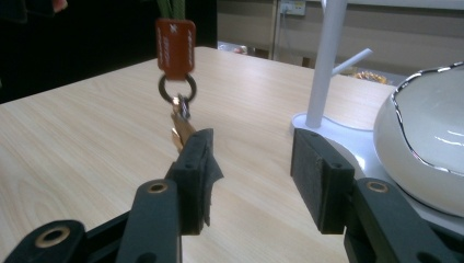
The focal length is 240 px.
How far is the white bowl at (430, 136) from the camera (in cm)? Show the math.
True size ≈ 11.2 cm
Edges: (418, 72), (418, 199)
Apparent size = 199 - 72 = 127 px
Distance from the camera = focal length × true size / apparent size = 240 × 11.2 / 127 = 21.2 cm
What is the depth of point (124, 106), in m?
0.393
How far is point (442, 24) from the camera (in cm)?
122.4
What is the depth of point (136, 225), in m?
0.055
